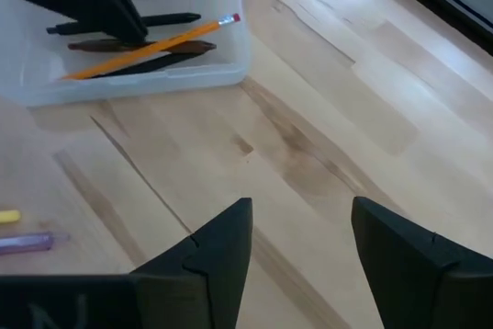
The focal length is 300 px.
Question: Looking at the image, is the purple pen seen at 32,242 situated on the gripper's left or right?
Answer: left

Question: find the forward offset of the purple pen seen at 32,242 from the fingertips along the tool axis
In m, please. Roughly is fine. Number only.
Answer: 0.10

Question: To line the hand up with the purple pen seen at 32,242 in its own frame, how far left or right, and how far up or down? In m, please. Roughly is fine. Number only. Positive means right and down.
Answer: -0.21, 0.08

